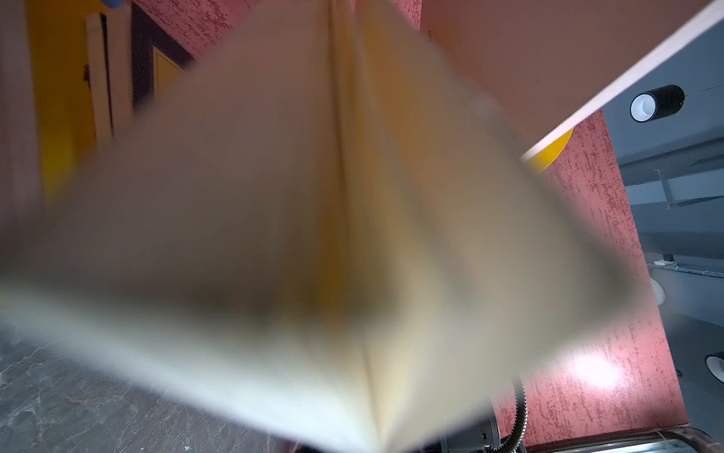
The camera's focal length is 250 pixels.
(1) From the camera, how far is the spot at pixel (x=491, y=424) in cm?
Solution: 25 cm
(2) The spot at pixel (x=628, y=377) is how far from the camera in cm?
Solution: 67 cm
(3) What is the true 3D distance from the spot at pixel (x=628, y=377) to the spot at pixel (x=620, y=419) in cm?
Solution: 11 cm
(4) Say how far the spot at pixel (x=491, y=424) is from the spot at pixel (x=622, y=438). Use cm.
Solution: 78 cm
